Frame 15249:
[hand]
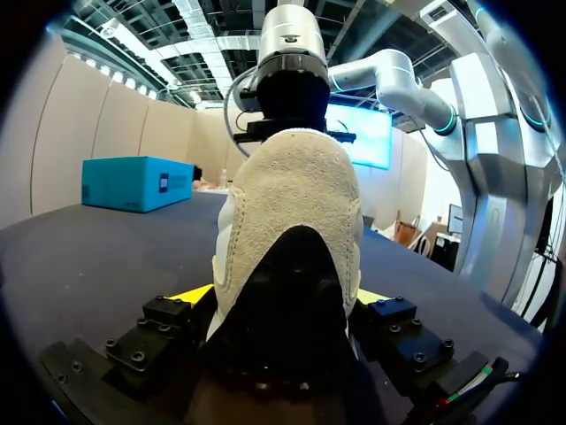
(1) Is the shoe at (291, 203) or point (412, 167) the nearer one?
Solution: The shoe at (291, 203).
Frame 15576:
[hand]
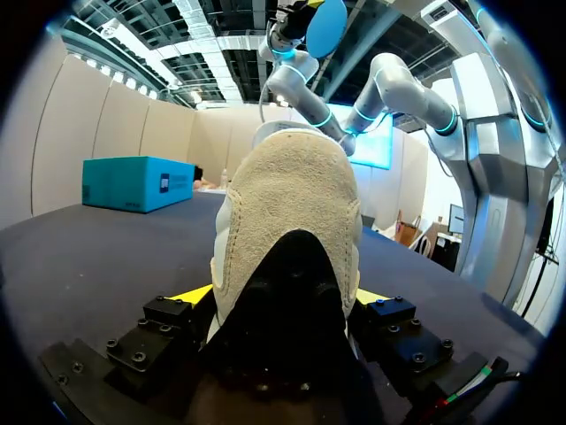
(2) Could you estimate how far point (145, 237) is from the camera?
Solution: 0.8 feet.
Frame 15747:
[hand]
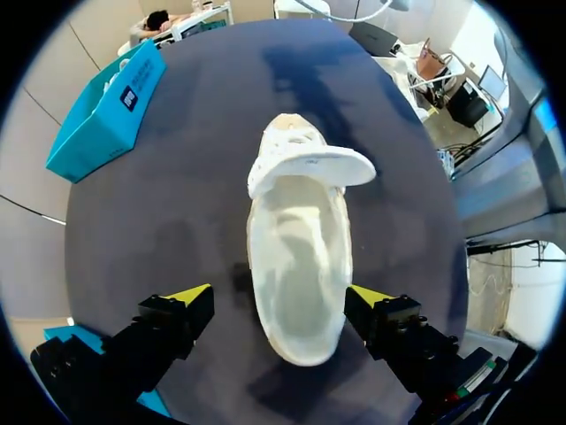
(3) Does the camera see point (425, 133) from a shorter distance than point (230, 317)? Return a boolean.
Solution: False
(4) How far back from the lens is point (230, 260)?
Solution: 0.8 feet.
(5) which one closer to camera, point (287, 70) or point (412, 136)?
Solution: Point (412, 136).
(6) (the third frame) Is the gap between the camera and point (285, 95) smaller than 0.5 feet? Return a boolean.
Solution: False
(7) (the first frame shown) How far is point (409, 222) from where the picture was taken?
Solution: 7.6 feet.
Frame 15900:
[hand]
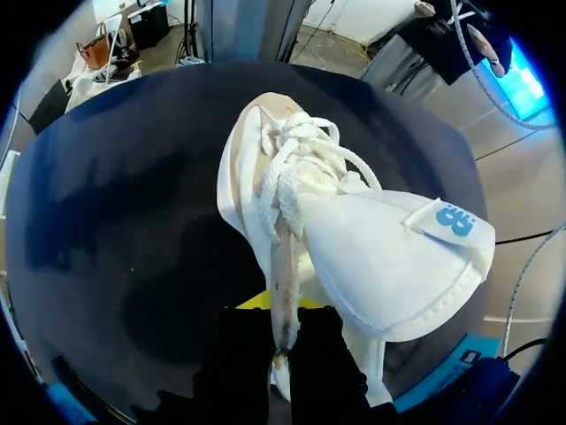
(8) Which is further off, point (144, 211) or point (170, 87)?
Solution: Point (170, 87).
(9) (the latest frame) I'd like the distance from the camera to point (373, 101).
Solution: 0.9 feet.
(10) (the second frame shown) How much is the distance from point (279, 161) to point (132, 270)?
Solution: 0.6 feet.
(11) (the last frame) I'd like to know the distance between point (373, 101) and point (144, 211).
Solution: 1.3 feet.
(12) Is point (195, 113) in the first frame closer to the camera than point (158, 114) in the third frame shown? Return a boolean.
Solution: False
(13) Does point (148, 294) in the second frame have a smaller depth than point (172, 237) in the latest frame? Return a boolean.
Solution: True
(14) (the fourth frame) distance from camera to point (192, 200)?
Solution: 0.6 feet.
